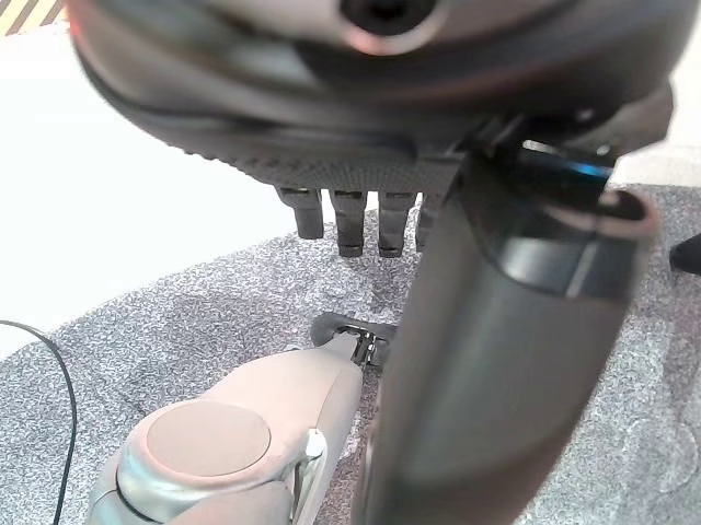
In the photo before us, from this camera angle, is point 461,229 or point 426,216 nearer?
point 461,229

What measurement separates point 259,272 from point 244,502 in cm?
38.2

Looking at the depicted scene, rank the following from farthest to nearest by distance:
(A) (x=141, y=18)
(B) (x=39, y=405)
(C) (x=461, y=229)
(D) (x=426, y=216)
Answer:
(B) (x=39, y=405), (D) (x=426, y=216), (C) (x=461, y=229), (A) (x=141, y=18)

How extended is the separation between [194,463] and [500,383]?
15.8 centimetres

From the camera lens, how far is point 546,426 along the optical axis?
66 millimetres

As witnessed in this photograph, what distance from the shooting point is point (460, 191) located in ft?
0.217

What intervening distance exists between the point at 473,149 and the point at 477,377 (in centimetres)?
4.4

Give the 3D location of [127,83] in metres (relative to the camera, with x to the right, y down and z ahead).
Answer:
(-0.035, -0.028, 0.049)

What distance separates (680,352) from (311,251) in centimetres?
58.4

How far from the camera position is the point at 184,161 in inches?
19.80

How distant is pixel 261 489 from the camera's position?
16.3 cm

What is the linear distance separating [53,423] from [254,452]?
0.527m

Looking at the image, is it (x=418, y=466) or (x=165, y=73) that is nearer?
(x=165, y=73)

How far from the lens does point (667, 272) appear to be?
505 mm

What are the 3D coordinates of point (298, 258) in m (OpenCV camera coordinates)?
(-0.103, -0.024, 0.505)

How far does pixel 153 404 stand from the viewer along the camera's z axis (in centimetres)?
49.4

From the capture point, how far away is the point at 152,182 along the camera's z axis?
1.644 feet

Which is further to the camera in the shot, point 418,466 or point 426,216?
point 426,216

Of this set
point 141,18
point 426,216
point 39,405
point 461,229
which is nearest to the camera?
point 141,18

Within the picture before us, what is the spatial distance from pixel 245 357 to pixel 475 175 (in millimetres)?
500

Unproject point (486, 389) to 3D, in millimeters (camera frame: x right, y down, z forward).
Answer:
(24, 23, 66)

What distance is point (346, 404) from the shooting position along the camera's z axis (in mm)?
268

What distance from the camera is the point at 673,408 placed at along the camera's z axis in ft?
1.649
